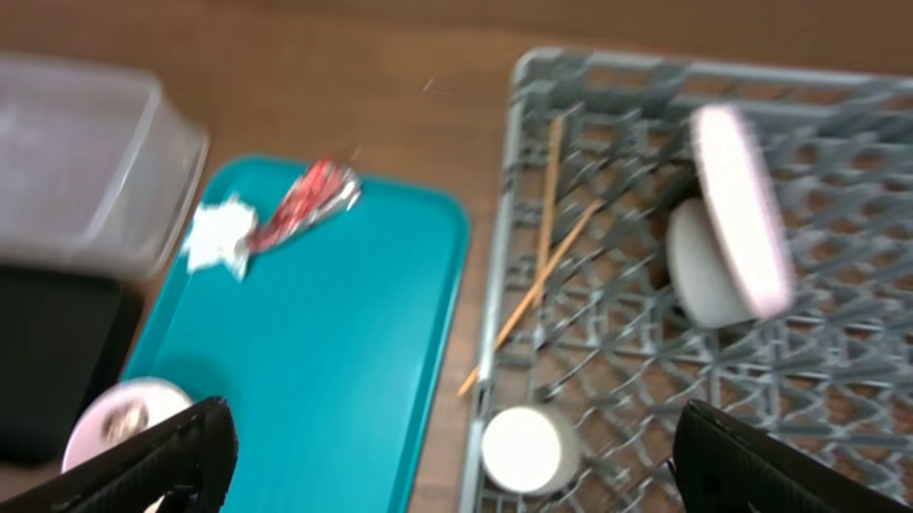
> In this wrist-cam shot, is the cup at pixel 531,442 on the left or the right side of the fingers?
right
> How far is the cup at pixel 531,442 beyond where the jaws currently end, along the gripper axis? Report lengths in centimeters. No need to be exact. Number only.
17
